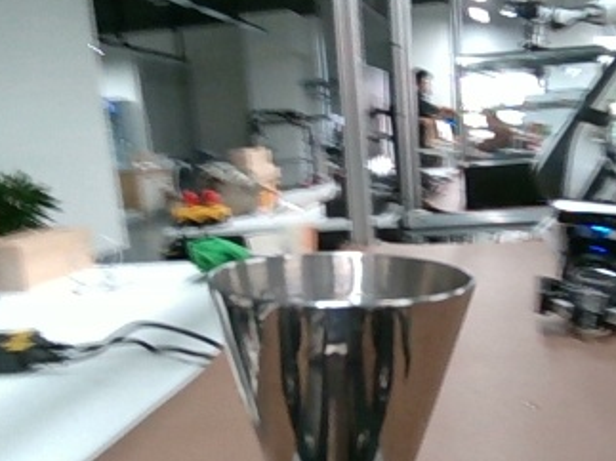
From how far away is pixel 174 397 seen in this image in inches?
28.00

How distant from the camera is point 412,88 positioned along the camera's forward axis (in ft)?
6.804

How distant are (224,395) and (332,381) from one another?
2.014ft

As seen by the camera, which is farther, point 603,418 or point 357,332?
point 603,418

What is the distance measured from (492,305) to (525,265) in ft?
0.908

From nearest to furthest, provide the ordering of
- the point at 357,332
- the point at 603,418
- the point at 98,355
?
the point at 357,332, the point at 603,418, the point at 98,355

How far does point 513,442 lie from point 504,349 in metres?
0.240

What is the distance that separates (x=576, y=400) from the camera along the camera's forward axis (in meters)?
0.601

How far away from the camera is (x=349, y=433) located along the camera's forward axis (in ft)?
0.372

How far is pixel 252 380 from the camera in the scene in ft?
0.389

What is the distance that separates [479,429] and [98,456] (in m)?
0.301

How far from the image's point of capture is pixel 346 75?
1450mm

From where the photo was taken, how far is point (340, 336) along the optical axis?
10.8 cm

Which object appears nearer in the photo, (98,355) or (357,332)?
(357,332)

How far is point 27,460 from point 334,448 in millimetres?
570

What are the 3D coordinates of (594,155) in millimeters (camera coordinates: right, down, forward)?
(413, -110, 1043)

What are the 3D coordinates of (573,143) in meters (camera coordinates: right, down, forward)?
(0.387, -0.127, 1.058)

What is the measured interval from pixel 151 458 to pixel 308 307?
0.511 metres

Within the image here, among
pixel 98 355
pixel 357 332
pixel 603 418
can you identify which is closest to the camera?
pixel 357 332

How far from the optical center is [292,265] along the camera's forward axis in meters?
0.146

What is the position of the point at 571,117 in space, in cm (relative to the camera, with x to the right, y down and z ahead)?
(38.7, -16.7, 106.8)

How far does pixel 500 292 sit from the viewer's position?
1032mm
